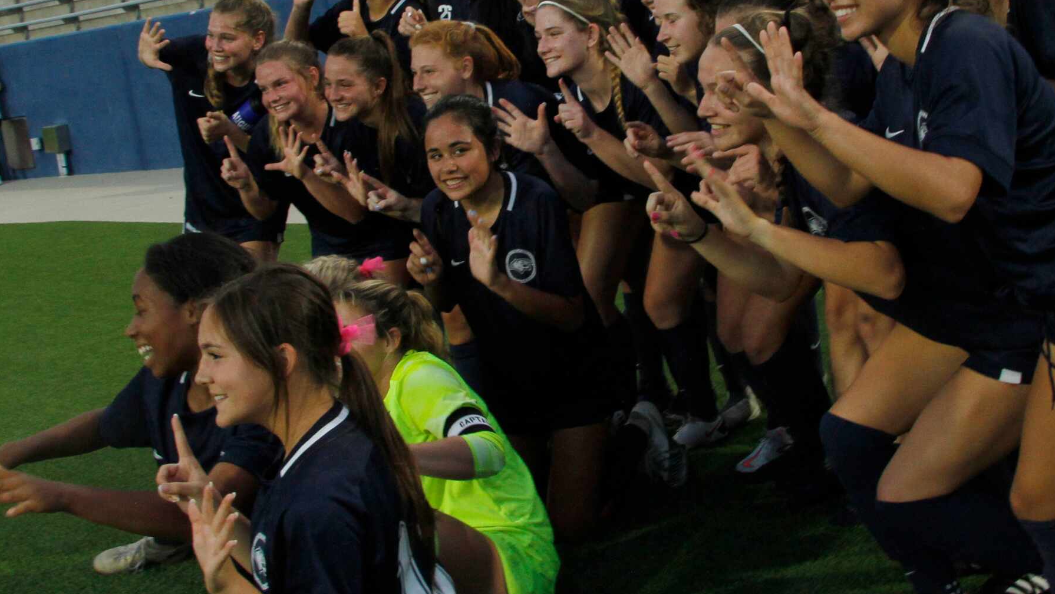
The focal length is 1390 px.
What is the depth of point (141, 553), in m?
4.258
